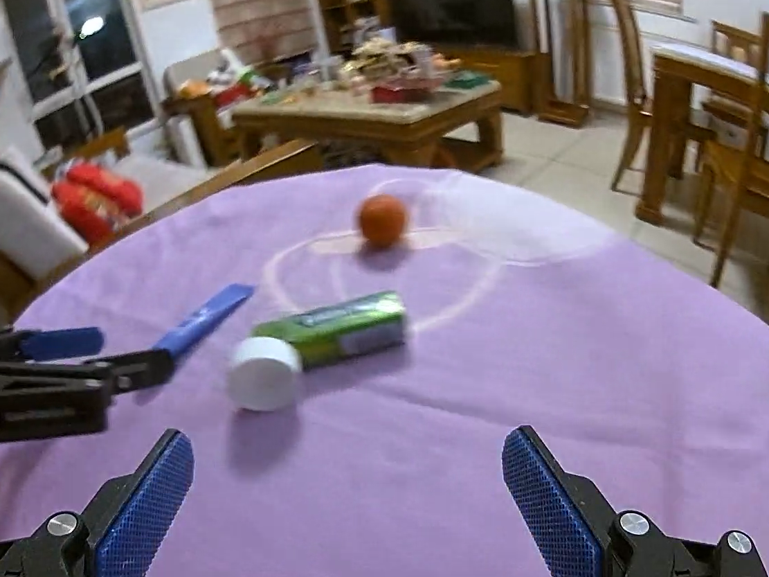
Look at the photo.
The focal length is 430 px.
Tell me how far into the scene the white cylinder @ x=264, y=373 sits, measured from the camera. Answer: That's 20.8 cm.
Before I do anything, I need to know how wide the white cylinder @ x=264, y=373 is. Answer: 3.6 cm
